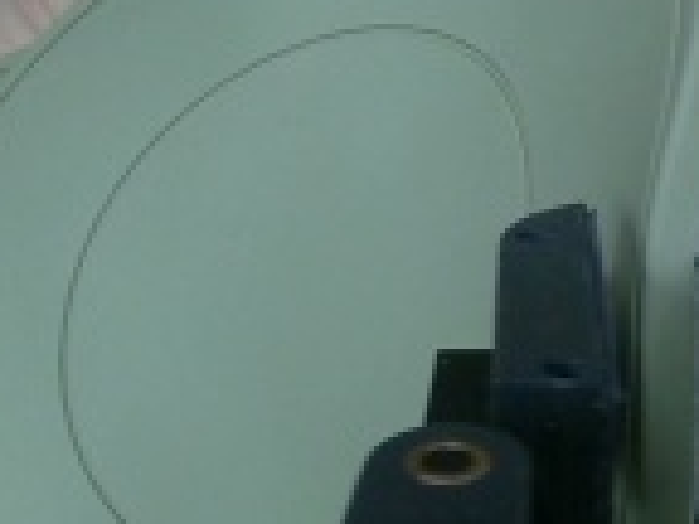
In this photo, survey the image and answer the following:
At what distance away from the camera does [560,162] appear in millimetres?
131

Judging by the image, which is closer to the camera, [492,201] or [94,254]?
[492,201]

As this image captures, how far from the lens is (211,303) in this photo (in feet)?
0.54

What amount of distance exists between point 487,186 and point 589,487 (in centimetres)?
7.4

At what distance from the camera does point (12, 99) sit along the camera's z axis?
201 mm

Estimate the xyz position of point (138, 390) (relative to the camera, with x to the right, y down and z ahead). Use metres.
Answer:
(-0.030, 0.019, 0.166)

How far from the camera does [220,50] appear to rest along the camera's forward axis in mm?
182

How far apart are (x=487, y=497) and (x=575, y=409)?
0.01m

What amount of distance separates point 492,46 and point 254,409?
2.42 inches

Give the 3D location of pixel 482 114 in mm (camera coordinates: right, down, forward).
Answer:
(19, -21, 149)

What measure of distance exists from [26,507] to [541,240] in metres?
0.10

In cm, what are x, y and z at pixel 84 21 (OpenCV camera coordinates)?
(-4.6, -4.3, 20.0)

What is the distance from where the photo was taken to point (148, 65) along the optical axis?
18.9 centimetres

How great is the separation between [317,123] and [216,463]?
0.05 meters

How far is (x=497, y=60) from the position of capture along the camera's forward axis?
150 millimetres

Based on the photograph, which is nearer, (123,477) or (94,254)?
(123,477)

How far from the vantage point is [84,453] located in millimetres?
166

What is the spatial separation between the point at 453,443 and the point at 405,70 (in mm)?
101

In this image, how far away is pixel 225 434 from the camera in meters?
0.15

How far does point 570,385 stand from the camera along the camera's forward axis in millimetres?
72
